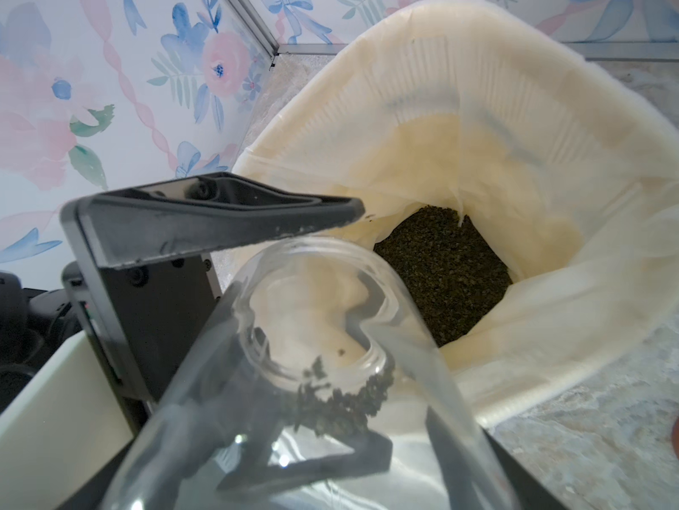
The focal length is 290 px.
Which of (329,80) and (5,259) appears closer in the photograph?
(329,80)

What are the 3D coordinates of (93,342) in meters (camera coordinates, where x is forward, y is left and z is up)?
(0.091, 0.084, -0.028)

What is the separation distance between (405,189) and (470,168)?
84mm

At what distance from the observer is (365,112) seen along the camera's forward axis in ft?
0.905

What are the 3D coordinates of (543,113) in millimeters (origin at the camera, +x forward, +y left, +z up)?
(197, -132, 86)

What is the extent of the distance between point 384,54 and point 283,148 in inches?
4.33

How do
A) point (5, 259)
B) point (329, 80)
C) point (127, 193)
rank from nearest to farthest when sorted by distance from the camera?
point (127, 193)
point (329, 80)
point (5, 259)

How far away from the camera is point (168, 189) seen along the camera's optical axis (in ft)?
0.290

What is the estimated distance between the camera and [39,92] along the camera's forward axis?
0.434 metres

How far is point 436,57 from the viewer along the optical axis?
0.237 meters

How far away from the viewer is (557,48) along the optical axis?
16.7 cm

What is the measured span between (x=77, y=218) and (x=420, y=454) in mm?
113

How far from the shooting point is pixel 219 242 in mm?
86

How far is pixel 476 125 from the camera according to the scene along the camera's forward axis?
0.891 feet

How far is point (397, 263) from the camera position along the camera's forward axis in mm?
454

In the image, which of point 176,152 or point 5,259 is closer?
point 5,259

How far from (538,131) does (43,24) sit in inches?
27.32

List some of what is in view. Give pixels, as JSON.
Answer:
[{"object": "clear glass jar", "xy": [316, 317]}]
